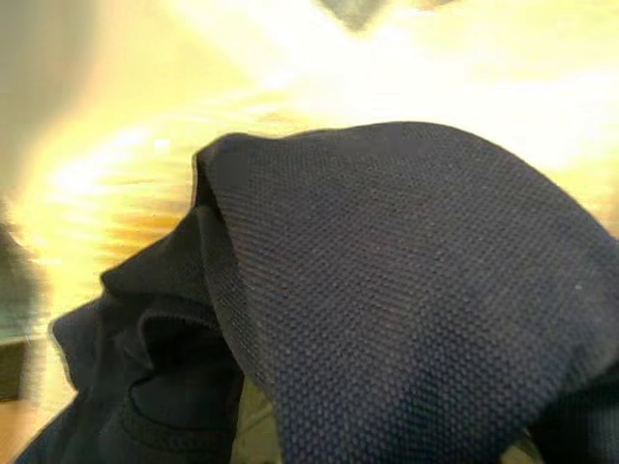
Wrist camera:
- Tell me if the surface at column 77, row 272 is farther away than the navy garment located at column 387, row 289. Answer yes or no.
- yes
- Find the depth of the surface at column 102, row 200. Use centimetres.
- Roughly 15.6 centimetres.
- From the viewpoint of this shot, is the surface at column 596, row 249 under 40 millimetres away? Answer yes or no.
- no
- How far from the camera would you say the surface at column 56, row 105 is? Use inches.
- The surface at column 56, row 105 sits about 5.4 inches away.
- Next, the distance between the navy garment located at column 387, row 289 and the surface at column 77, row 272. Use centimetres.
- I'd say 16.0 centimetres.
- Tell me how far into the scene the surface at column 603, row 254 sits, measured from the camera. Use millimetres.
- The surface at column 603, row 254 sits about 61 millimetres away.
